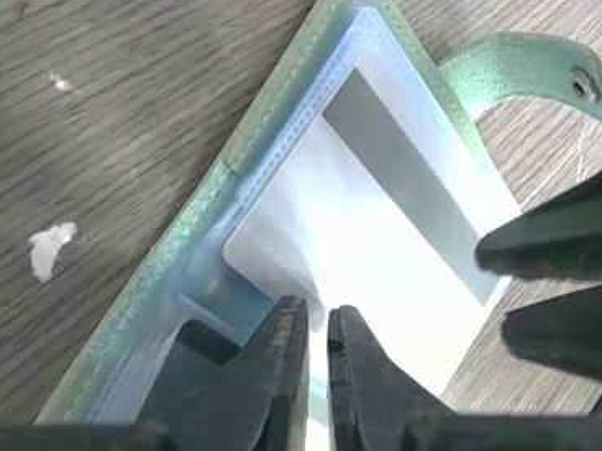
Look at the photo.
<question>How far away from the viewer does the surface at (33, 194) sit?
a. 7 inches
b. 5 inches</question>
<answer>b. 5 inches</answer>
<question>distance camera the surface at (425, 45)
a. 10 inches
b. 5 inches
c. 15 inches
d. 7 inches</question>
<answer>d. 7 inches</answer>
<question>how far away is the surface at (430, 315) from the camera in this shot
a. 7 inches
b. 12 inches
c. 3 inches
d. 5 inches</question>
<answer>a. 7 inches</answer>
